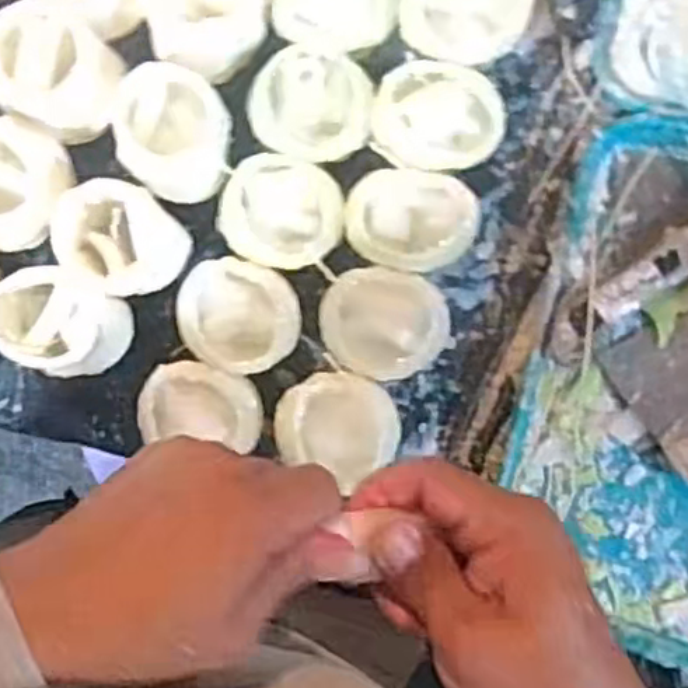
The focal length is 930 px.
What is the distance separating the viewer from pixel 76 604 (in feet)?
1.017

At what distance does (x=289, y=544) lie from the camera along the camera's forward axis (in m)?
0.340

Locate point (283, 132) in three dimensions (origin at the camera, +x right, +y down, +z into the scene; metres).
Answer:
(-0.041, -0.136, 0.596)

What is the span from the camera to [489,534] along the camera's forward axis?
0.357 meters

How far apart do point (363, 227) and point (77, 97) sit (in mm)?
200

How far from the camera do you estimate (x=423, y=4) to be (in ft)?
1.958

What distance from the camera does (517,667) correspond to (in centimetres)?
34.6

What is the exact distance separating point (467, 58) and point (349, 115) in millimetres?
82

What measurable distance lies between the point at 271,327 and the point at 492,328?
0.524 ft

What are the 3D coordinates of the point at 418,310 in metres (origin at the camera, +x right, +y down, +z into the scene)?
(0.043, -0.021, 0.590)

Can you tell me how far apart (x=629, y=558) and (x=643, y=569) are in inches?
0.49

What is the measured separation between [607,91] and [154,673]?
0.484 meters

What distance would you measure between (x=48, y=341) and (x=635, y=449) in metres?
0.392

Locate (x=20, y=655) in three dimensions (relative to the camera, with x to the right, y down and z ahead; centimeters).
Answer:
(-11.0, 10.5, 30.5)

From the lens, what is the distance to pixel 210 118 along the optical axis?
22.33 inches

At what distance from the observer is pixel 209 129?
22.46 inches

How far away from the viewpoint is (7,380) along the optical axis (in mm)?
633

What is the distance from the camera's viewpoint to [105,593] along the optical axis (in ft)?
1.025
